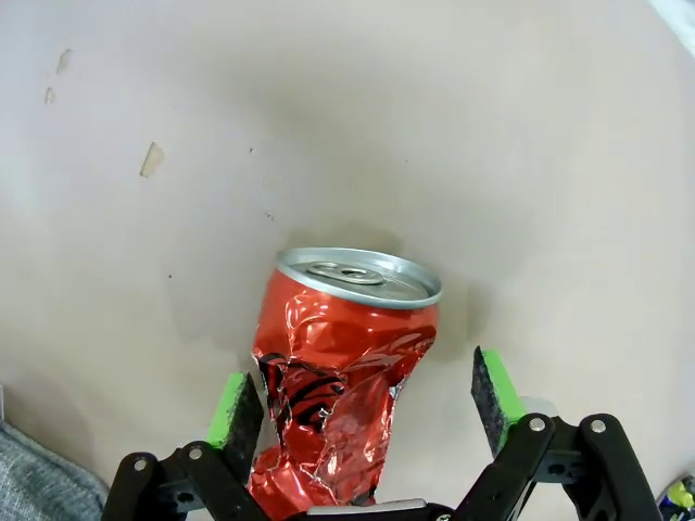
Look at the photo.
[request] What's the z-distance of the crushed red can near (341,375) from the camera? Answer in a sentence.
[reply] I'd estimate 10.3 cm.
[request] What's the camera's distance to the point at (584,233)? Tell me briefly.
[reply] Approximately 15.1 cm.
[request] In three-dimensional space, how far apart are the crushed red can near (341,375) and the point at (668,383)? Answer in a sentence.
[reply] I get 23.9 cm.
